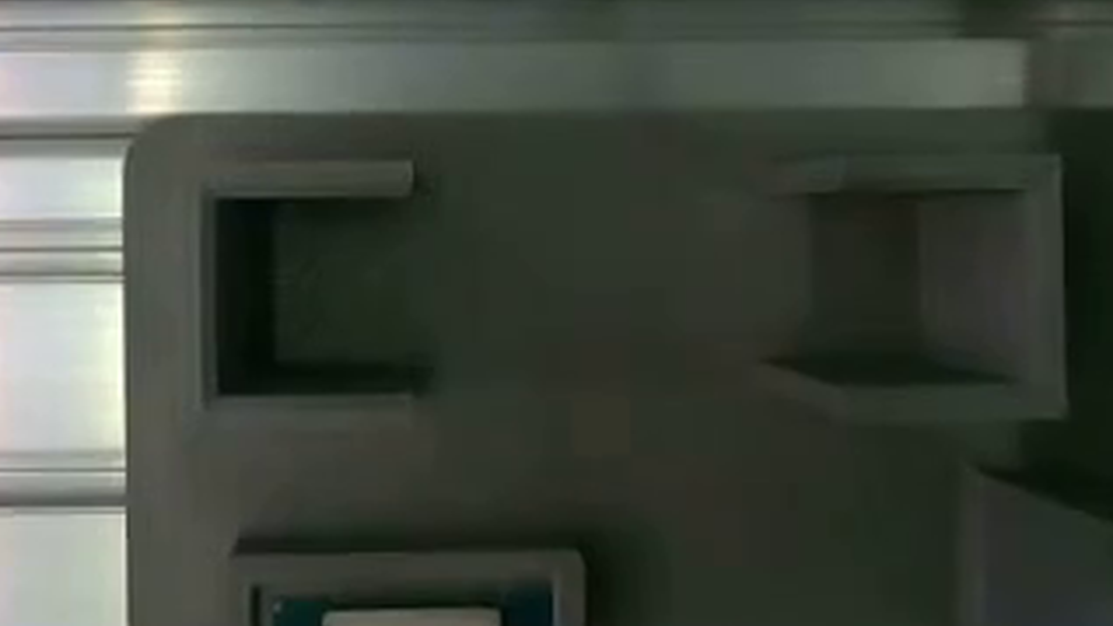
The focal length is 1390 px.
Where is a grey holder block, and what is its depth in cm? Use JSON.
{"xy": [932, 313], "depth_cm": 22.9}
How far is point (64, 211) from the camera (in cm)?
23.7
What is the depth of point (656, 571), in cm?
23.3
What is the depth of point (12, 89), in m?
0.24
